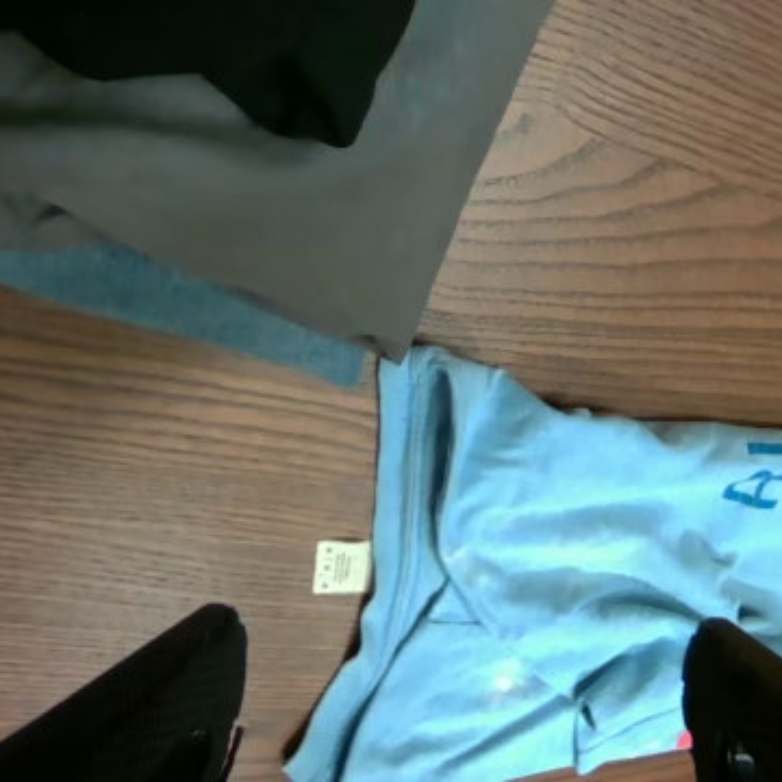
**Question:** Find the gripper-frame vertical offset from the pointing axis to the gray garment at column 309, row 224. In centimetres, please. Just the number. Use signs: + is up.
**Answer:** 2.8

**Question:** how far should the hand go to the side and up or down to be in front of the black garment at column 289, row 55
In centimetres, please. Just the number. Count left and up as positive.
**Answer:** [3.7, 7.1]

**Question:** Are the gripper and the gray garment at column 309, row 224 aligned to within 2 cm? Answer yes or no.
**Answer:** no

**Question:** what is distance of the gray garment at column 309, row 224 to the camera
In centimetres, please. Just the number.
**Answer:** 19.3

